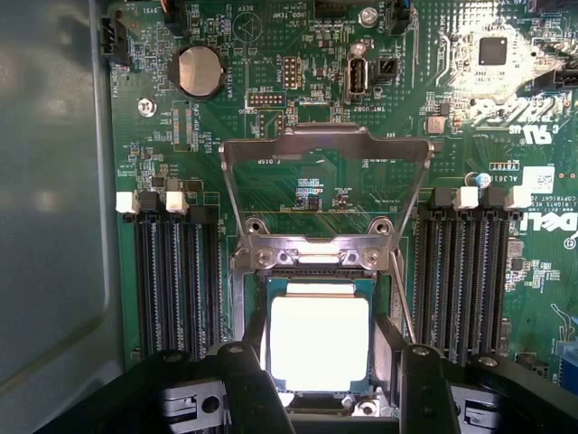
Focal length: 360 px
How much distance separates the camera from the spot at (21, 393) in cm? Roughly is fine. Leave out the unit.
11
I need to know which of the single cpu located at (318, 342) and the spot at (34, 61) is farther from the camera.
single cpu located at (318, 342)
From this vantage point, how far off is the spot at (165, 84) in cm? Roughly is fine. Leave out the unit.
15
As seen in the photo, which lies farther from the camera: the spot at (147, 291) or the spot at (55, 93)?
spot at (147, 291)
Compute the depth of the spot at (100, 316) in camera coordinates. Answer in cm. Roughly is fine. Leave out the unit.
15
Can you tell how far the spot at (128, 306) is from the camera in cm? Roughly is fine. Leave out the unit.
16
